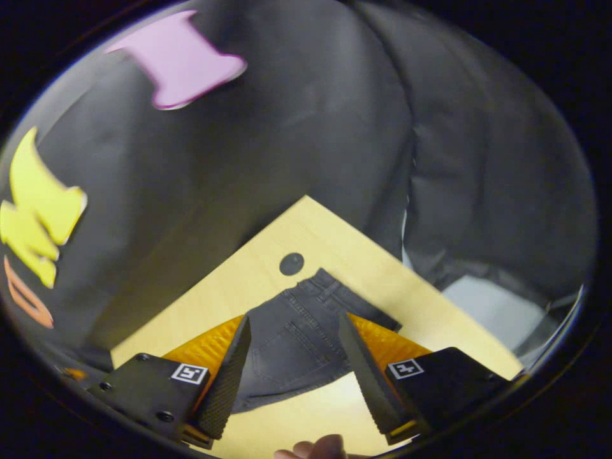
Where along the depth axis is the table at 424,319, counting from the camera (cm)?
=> It's 19.8cm away.
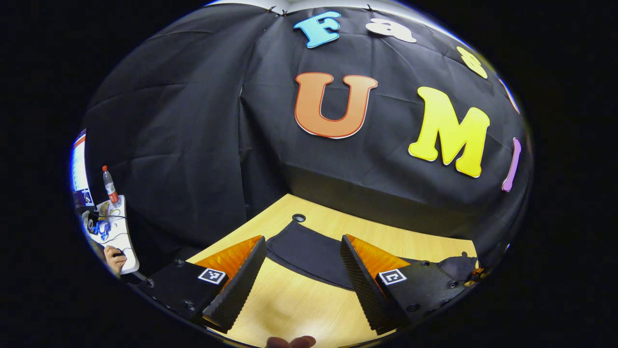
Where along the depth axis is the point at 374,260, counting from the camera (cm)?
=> It's 8.6cm away.
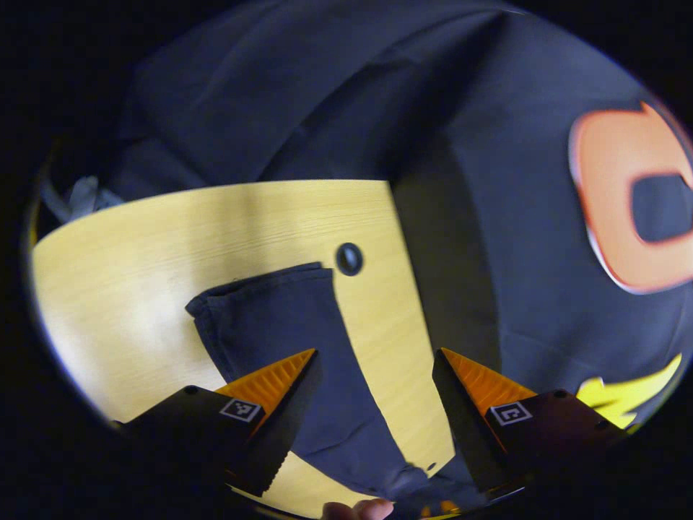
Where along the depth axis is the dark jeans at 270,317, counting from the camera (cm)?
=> It's 30.2cm away.
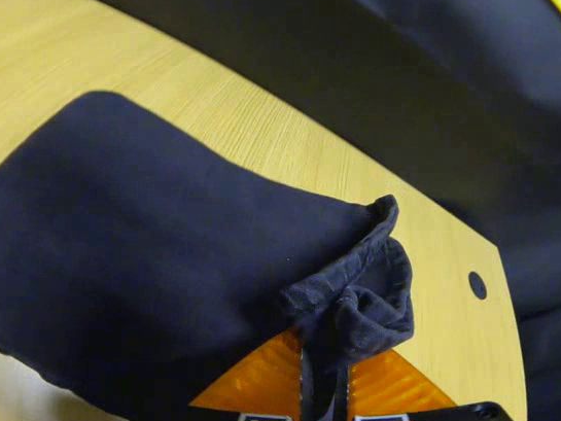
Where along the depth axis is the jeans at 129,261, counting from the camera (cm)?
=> It's 14.2cm away.
